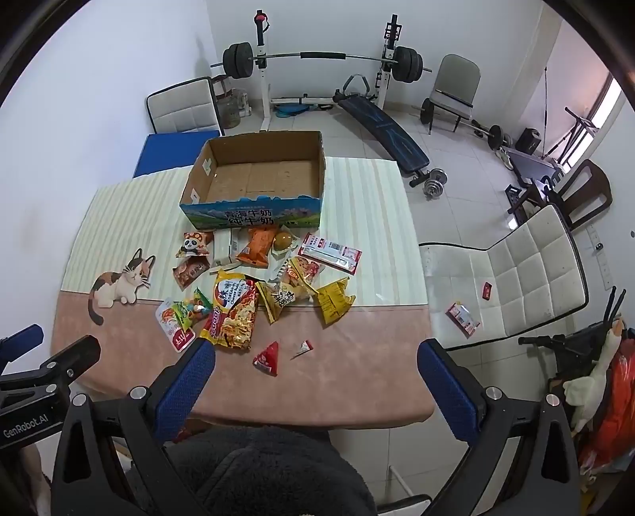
From the white chair seen at 516,278 to the large yellow noodle bag seen at 234,314 it is 95.4 cm.
In this image, the depth of the large yellow noodle bag seen at 234,314 is roughly 48.5 cm.
The white chair seen at 516,278 lies at roughly 72.3 cm from the camera.
Measured in 3D, the distance from the spot at 296,266 to the small red triangular packet seen at 268,359 is 20.1 cm.
In this image, the depth of the spot at 253,254 is roughly 54.9 cm.
In camera coordinates, the small red triangular packet seen at 268,359 has a depth of 46.2 cm.
